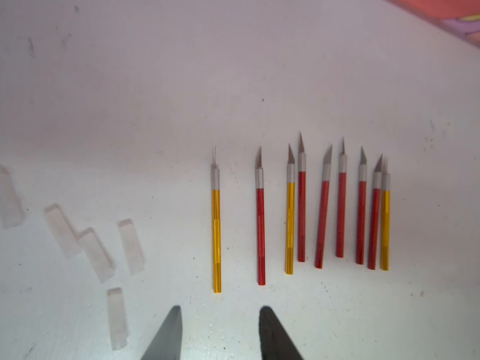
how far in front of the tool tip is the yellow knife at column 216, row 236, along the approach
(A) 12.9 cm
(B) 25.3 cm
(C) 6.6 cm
A
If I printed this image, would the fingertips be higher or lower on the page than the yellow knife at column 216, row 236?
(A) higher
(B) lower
B
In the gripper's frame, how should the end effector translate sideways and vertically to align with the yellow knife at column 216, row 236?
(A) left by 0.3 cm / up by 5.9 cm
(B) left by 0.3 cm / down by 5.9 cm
B
